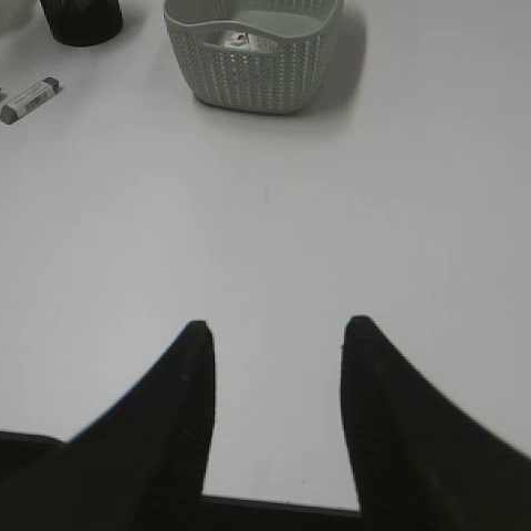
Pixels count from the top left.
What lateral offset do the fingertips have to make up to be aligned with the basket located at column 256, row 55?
left 1.4 centimetres
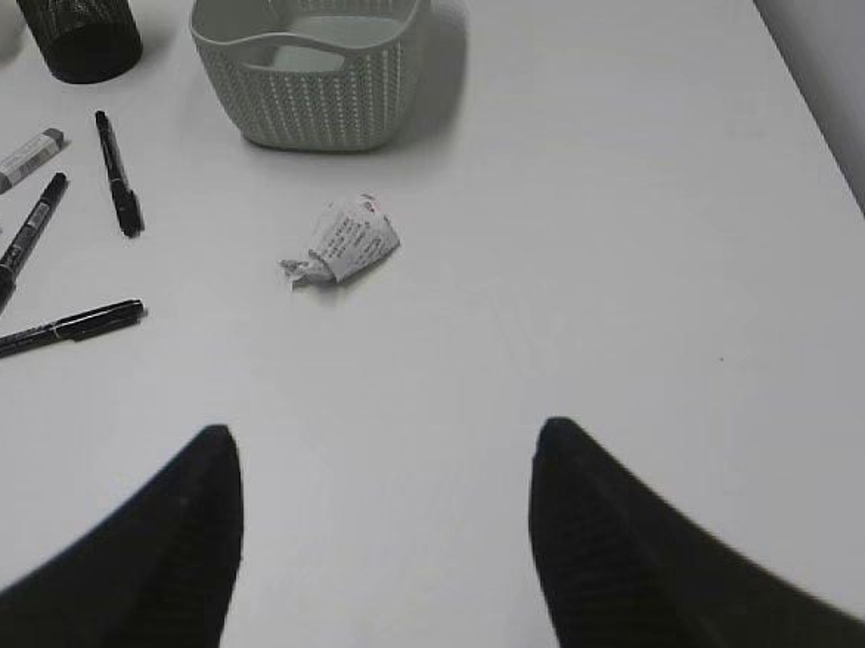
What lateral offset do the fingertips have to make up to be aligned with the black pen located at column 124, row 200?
left 16.9 centimetres
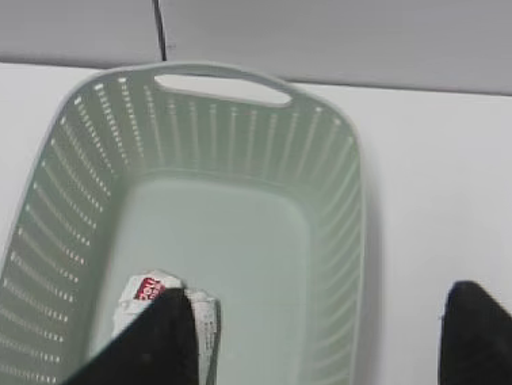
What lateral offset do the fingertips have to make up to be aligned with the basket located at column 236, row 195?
left 4.7 centimetres
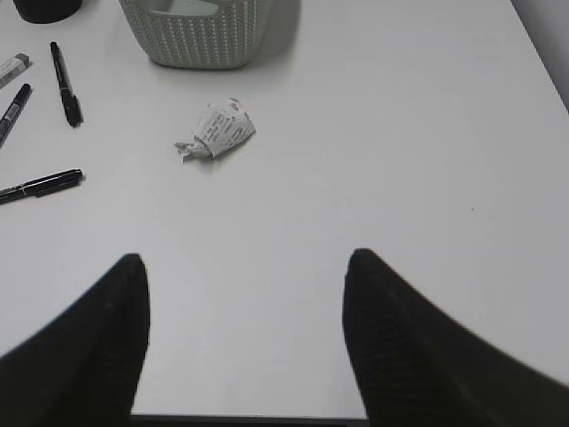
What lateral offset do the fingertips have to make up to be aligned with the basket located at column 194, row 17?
left 4.2 centimetres
